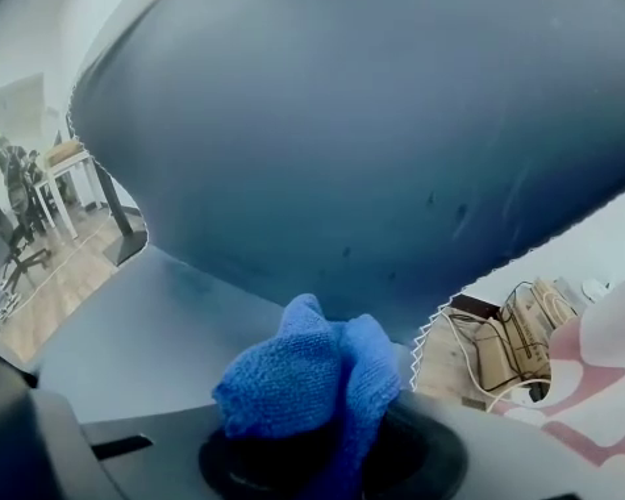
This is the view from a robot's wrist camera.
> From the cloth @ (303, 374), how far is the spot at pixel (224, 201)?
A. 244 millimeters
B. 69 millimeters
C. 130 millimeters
C
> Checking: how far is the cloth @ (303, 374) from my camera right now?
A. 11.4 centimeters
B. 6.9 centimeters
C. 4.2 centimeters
B
